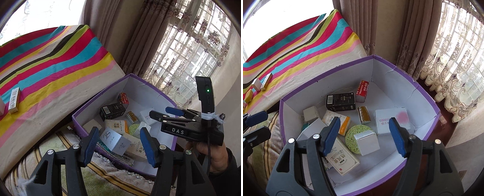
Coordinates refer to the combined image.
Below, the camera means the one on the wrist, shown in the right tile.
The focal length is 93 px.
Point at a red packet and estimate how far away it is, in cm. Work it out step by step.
Location: (362, 90)
Edge pixels: (359, 102), (364, 80)
Apparent span = √((364 - 359)² + (102 - 80)²) = 23 px
Actual span ≈ 6.9 cm
Depth = focal length · actual span / apparent span = 93 · 6.9 / 23 = 27.9 cm
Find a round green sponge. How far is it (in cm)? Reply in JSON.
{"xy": [350, 139], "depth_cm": 21.1}
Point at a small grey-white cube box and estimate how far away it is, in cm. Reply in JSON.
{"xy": [367, 142], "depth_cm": 16.5}
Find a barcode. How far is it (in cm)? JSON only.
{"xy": [330, 99], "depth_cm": 24.9}
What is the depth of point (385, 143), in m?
0.214
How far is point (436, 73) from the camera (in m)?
0.685
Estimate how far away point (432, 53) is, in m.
0.646
